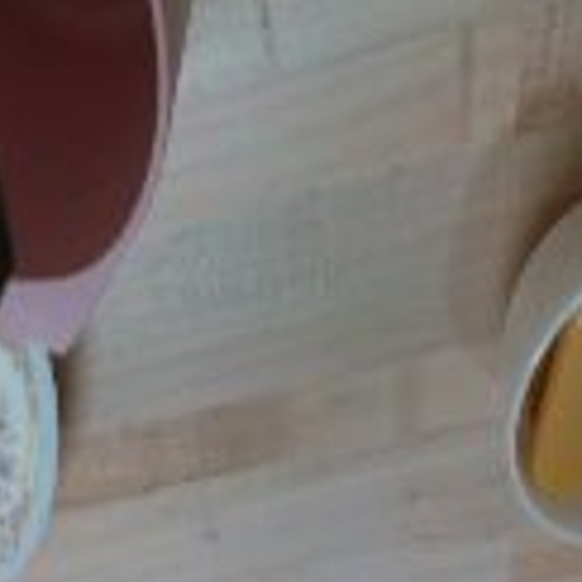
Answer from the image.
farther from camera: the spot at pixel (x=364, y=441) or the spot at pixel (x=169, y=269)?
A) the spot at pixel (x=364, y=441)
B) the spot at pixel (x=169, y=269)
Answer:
A
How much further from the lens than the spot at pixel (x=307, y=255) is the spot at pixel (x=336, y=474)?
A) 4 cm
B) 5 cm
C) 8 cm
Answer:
B
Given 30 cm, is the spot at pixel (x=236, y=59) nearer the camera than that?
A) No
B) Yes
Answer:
B
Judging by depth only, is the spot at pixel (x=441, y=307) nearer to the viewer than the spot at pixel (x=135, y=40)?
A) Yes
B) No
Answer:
B
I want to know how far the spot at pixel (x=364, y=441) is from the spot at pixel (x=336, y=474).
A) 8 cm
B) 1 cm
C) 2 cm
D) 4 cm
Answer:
C
